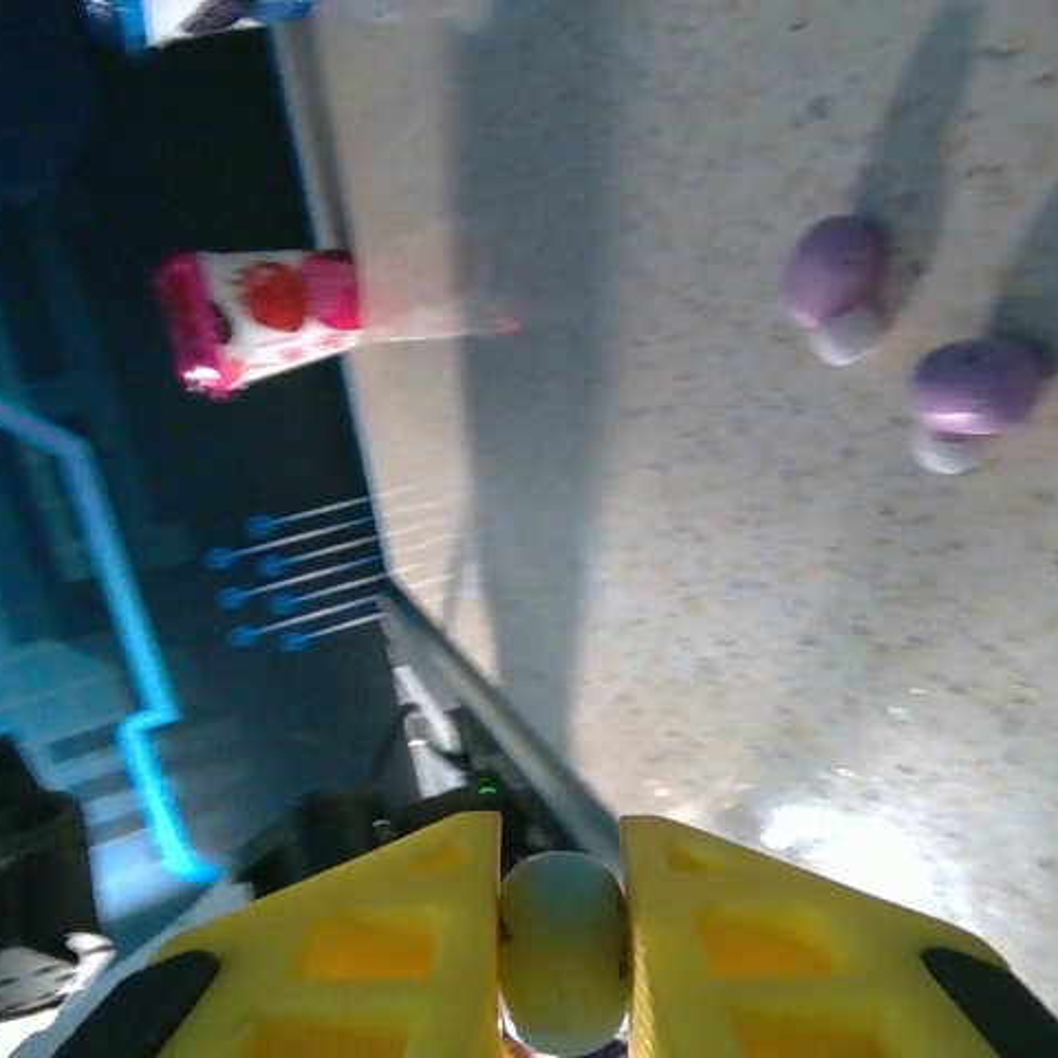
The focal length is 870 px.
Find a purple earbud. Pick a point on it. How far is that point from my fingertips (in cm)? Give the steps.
Where the fingertips would meet: pixel (564, 858), depth ≈ 9.3 cm
Purple earbud: pixel (836, 274), depth ≈ 15.8 cm
Ahead = object depth - fingertip depth = 15.8 - 9.3 = 6.5 cm
Right of the fingertips ≈ 5.1 cm
Down from the fingertips ≈ -8.3 cm
Distance = √(ahead² + right² + down²) = √(6.5² + 5.1² + (-8.3)²) = 11.7 cm
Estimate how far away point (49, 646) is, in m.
0.681
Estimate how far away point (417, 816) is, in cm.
47.7
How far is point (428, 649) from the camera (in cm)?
64.7
